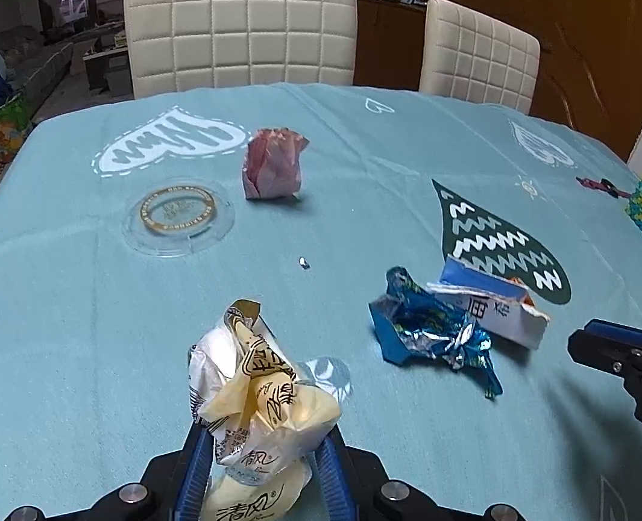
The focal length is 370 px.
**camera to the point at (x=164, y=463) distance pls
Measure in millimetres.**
79

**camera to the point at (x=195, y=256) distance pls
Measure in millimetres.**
242

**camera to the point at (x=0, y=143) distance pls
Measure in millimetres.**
1617

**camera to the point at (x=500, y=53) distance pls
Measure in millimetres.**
754

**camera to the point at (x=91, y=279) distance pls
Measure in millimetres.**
216

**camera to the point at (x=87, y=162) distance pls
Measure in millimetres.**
322

